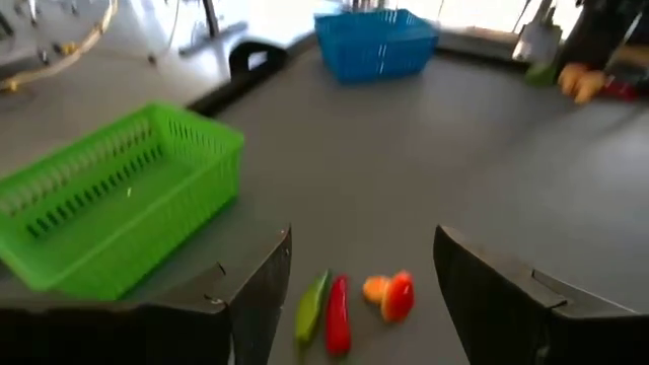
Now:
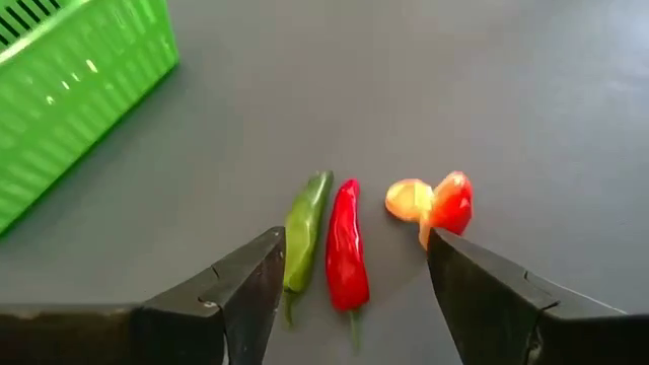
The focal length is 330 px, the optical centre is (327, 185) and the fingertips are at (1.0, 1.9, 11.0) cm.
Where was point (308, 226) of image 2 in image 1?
[316, 301]
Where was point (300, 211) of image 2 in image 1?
[312, 292]
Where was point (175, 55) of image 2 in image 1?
[235, 189]
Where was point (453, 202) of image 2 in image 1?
[400, 288]
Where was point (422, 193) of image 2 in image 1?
[384, 283]
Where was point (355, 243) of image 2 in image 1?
[343, 314]
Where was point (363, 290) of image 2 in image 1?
[348, 341]
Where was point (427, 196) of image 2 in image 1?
[386, 285]
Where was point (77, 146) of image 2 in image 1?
[164, 252]
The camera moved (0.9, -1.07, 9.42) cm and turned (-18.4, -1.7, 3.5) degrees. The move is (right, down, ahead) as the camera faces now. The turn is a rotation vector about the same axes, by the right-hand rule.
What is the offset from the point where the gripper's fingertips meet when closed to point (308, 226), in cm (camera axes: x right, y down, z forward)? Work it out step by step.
Same point in image 1: (316, 301)
Lens distortion: small
Without the rotation = (316, 301) rotated by (18.4, 1.7, -3.5) degrees = (330, 191)
Parallax in y = 191 − 226 = -35 px
Pixels from centre = 191 − 185 = 6 px
Depth = (focal length × move down − pixels from centre × move ahead) / parallax = (330 × (-1.07) − 6 × 9.42) / (-35) = (-353.1 − 56.52) / (-35) = -409.62 / (-35) = 11.7 cm
Right of the camera = (x − centre x) × depth / focal length = (308 − 327) × 11.7 / 330 = -0.7 cm
Down from the camera = (y − centre y) × depth / focal length = (226 − 185) × 11.7 / 330 = 1.5 cm
Offset = (right, down, depth) − fingertips = (-0.7, 1.5, 11.7) − (1.0, 1.9, 11.0) = (-1.7, -0.4, 0.7) cm
Between the fingers? maybe
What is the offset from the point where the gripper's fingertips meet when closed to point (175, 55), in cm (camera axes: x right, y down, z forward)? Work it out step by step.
Same point in image 1: (235, 189)
Lens distortion: small
Without the rotation = (235, 189) rotated by (18.4, 1.7, -3.5) degrees = (239, 86)
Parallax in x = 239 − 175 = 64 px
Pixels from centre = 239 − 327 = -88 px
Depth = (focal length × move right − pixels from centre × move ahead) / parallax = (330 × 0.9 − (-88) × 9.42) / 64 = (297 − (-828.96)) / 64 = 1125.96 / 64 = 17.6 cm
Right of the camera = (x − centre x) × depth / focal length = (175 − 327) × 17.6 / 330 = -8.1 cm
Down from the camera = (y − centre y) × depth / focal length = (55 − 185) × 17.6 / 330 = -6.9 cm
Offset = (right, down, depth) − fingertips = (-8.1, -6.9, 17.6) − (1.0, 1.9, 11.0) = (-9.1, -8.8, 6.6) cm
Between the fingers? no
